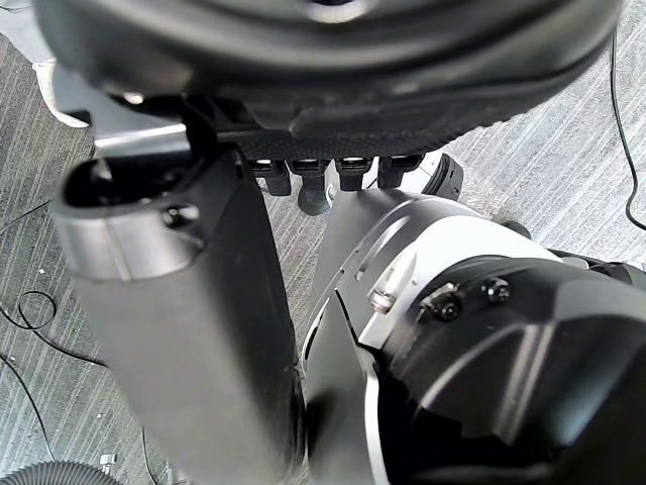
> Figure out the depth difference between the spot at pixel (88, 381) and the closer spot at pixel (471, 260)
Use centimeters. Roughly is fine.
64
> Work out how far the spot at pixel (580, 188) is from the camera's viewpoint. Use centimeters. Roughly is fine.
59
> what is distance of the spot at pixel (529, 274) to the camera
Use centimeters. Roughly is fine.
8
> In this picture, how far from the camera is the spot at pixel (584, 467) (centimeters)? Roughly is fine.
6
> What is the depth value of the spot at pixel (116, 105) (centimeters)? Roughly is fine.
5
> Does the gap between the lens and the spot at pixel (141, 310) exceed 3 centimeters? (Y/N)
Y
